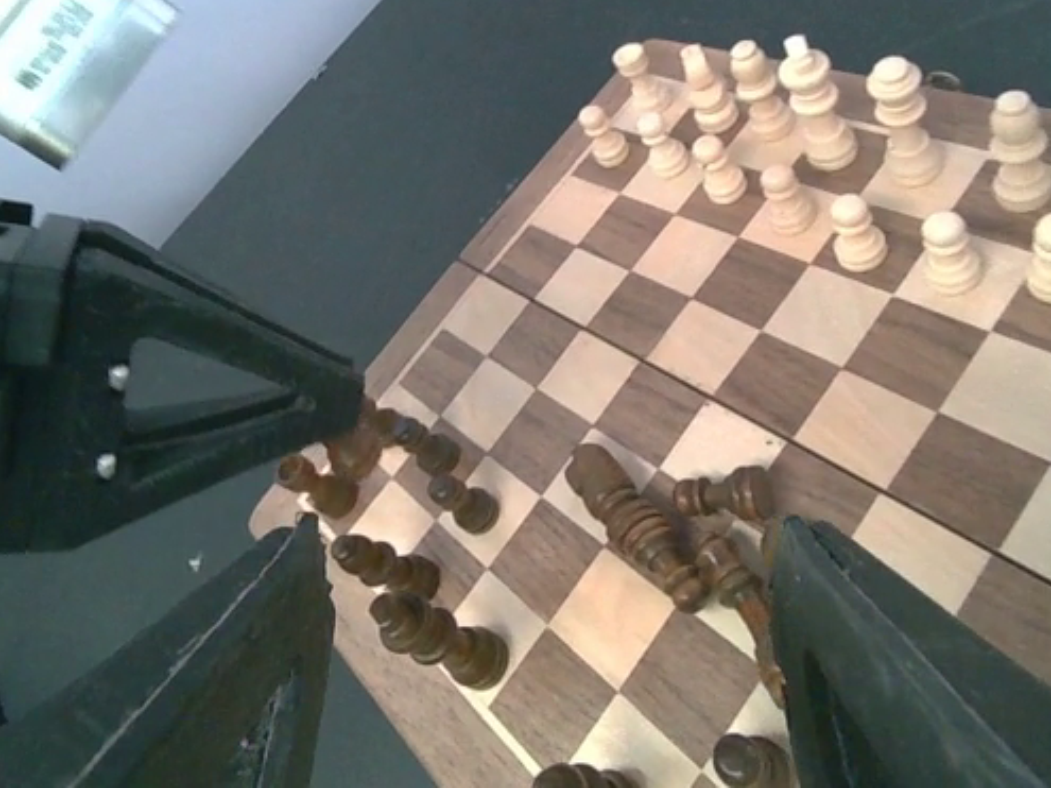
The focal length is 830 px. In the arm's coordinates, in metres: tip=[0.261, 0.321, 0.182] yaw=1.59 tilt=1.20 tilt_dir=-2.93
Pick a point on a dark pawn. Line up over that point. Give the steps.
Dark pawn: at (476, 510)
Where the gripper would land: (830, 782)
Offset right in the picture ≈ -0.097 m
Offset up in the picture ≈ 0.086 m
Picture right, in the arm's axes = (cos(yaw), sin(yaw)) = (cos(1.59), sin(1.59)) = (-0.019, 1.000)
Picture up, in the arm's axes = (-sin(yaw), cos(yaw)) = (-1.000, -0.019)
Move = offset right × picture right + offset up × picture up = -0.097 × (-0.019, 1.000) + 0.086 × (-1.000, -0.019) = (-0.084, -0.099) m
Target = tip + move = (0.261, 0.321) + (-0.084, -0.099) = (0.177, 0.222) m
Distance to move = √((-0.084)² + (-0.099)²) = 0.130 m
Lined up already (within 0.02 m)? 0.130 ≥ 0.02, so no
